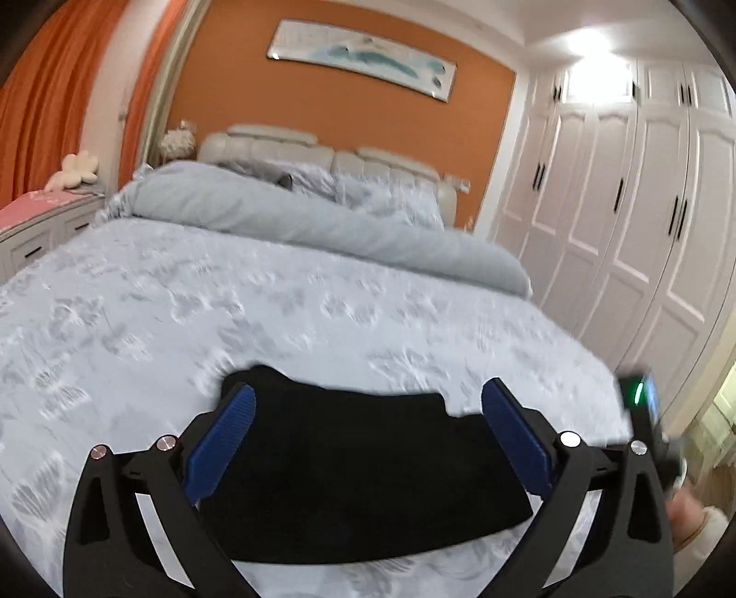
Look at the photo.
From where this photo was taken, how far away is the surface at (156,433)?
1. 216 mm
2. 443 mm
3. 908 mm
4. 105 mm
Answer: 1. 216 mm
From where this photo was taken, how far away is the surface at (189,119)?
1. 1534 mm
2. 4984 mm
3. 2272 mm
4. 3365 mm
Answer: 1. 1534 mm
From where this photo was taken, how far away is the surface at (482,278)?
1. 1035 mm
2. 1795 mm
Answer: 1. 1035 mm
From where this photo was taken, how far away is the surface at (392,141)?
1. 1883 mm
2. 1246 mm
3. 824 mm
4. 2847 mm
Answer: 1. 1883 mm
From where this photo was taken, how far away is the surface at (597,352)?
1. 1176 mm
2. 561 mm
3. 127 mm
4. 267 mm
Answer: 1. 1176 mm
From where this photo was taken, how far away is the surface at (277,150)?
1. 6976 mm
2. 14691 mm
3. 3313 mm
4. 1573 mm
Answer: 4. 1573 mm
What is the distance between the camera and the surface at (268,326)?
1. 119 mm
2. 466 mm
3. 236 mm
Answer: 2. 466 mm
